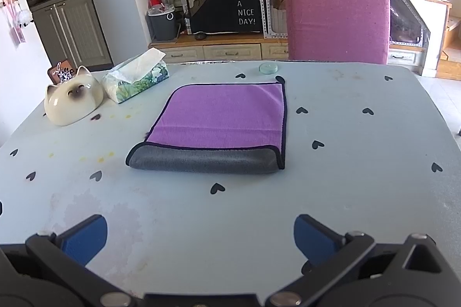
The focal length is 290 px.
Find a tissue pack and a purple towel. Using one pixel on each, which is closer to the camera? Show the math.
Tissue pack: at (137, 74), depth ≈ 77.4 cm
Purple towel: at (230, 129), depth ≈ 61.2 cm
Comparison: 61.2 < 77.4
Closer to the camera: purple towel
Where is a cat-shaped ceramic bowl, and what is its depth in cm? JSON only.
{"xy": [76, 97], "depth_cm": 72.1}
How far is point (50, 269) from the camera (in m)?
0.067
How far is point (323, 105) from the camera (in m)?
0.631
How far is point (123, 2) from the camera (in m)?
2.224
